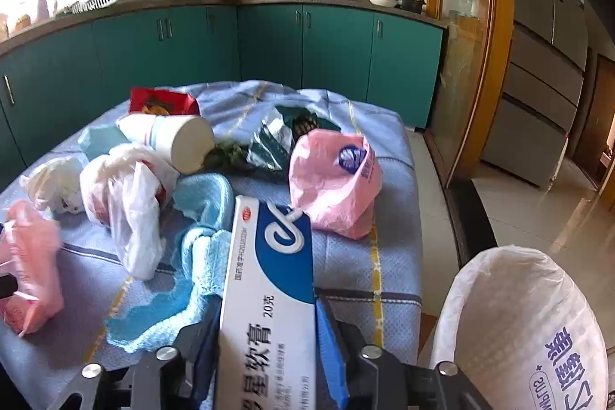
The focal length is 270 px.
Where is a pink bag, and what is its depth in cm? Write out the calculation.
Position in the image: (335, 173)
Endpoints: (321, 229), (345, 134)
Apparent size = √((345 - 321)² + (229 - 134)²) = 98 px
Actual size ≈ 6.4 cm
Depth = focal length · actual size / apparent size = 270 · 6.4 / 98 = 17.6 cm
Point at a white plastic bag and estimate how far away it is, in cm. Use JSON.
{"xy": [134, 208], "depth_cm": 14.7}
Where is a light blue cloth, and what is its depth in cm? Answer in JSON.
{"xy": [204, 198], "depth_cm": 18.5}
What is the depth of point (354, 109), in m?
0.351
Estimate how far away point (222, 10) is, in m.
1.093
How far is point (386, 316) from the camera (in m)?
0.139
